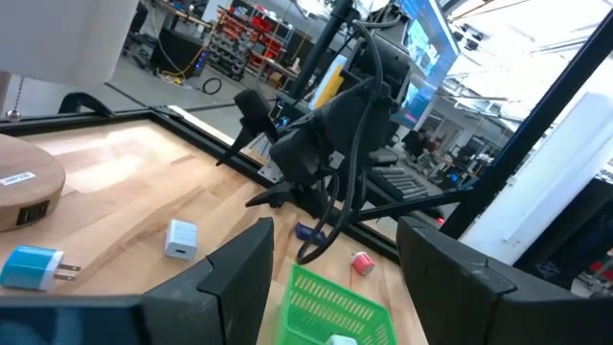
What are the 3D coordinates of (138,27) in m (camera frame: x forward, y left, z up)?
(4.181, 2.327, 2.017)

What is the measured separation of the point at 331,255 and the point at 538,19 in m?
4.90

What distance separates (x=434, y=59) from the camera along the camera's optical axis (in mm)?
1289

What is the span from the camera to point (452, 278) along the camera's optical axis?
72mm

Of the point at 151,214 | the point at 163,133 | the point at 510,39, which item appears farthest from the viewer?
the point at 510,39

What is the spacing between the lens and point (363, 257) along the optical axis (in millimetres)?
599

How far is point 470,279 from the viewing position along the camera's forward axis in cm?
6.6

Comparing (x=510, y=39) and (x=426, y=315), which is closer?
(x=426, y=315)

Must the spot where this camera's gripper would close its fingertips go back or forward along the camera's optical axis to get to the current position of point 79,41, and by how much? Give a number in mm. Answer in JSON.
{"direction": "forward", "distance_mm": 138}

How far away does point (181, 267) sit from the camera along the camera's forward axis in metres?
0.38

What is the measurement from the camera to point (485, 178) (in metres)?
0.65

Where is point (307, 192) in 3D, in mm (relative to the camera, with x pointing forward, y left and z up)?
(399, 2, -21)

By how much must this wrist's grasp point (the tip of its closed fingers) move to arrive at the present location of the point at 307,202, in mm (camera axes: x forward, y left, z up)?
(296, 12, -16)

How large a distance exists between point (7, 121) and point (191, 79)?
4.66 meters

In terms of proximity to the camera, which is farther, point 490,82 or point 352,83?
point 490,82

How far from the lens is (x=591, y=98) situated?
10.871 ft

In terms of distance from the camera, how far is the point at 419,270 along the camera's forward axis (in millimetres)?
89

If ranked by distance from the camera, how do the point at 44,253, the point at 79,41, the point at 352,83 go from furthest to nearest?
the point at 352,83 > the point at 44,253 > the point at 79,41

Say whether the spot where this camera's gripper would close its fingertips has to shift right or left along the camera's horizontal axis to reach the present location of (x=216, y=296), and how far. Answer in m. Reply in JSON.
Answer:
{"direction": "left", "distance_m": 0.027}

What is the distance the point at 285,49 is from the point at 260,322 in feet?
17.05

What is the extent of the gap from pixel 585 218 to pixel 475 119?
6.132 feet

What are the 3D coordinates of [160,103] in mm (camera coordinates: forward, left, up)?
(3256, 1571, 754)

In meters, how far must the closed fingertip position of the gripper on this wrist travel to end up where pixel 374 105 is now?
0.22

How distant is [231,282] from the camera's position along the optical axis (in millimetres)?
63

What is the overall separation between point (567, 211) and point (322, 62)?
3.95 metres

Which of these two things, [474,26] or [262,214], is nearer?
[262,214]

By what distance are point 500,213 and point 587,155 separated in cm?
105.3
